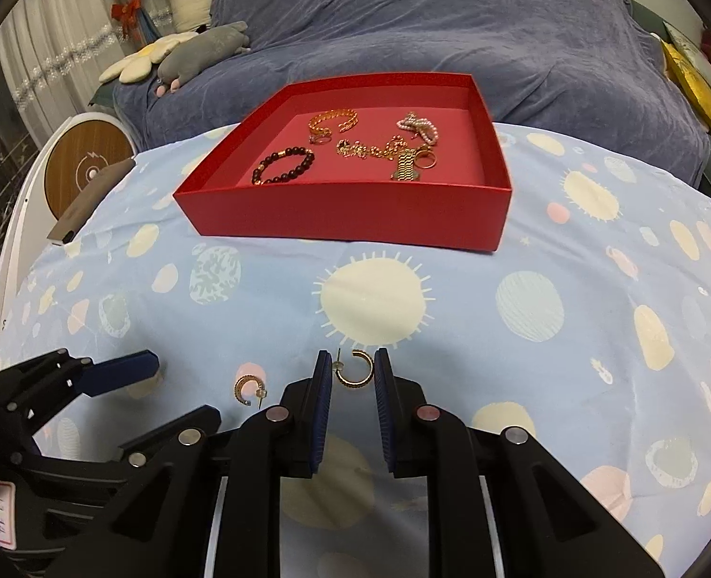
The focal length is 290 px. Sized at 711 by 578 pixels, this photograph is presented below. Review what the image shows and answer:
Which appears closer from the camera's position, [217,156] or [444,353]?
[444,353]

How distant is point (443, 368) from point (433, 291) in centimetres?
4.7

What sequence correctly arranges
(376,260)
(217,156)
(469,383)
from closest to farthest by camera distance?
(469,383) < (376,260) < (217,156)

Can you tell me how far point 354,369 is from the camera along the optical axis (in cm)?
14.9

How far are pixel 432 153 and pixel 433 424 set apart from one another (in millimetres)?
227

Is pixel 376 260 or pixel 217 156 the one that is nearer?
pixel 376 260

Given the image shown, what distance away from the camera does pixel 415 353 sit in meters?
0.148

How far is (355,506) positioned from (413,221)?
0.511ft

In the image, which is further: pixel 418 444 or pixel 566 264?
pixel 566 264

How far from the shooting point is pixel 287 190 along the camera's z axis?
167 mm

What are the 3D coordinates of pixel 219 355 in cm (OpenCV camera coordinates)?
(-8.4, 4.1, 16.3)

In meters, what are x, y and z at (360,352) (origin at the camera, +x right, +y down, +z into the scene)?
(0.002, 0.034, 0.152)

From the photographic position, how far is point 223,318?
0.178 m

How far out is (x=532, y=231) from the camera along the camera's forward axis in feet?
0.588

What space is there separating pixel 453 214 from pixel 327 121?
249 millimetres

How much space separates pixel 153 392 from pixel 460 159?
0.306 metres

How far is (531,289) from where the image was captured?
15.7 cm

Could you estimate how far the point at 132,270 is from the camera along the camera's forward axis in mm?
224

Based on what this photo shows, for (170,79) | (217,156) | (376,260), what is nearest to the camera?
(376,260)

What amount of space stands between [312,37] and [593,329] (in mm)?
1215

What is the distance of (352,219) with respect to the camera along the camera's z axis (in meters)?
0.177

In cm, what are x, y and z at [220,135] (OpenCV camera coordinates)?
(-19.8, -22.4, 35.3)

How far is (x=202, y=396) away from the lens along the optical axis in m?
0.149
